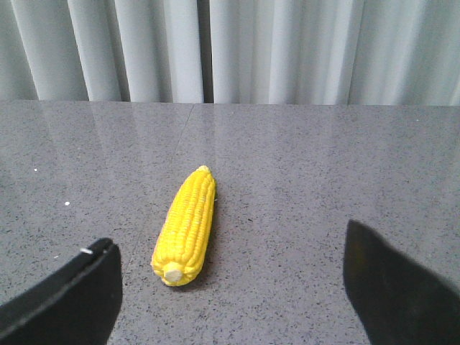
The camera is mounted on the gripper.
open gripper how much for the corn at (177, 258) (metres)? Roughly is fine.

0.05 metres wide.

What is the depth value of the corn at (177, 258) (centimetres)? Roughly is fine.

It's 31 centimetres away.

